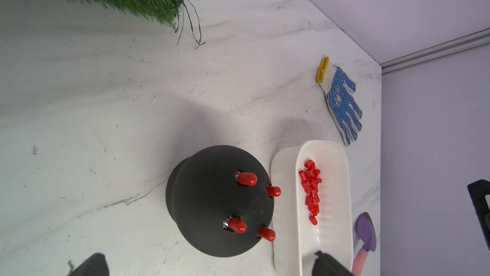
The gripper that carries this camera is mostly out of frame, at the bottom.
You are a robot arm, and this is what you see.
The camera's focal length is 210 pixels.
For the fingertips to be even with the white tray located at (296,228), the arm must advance 17 cm.
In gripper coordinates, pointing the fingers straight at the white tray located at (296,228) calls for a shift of 13 cm right and 16 cm down.
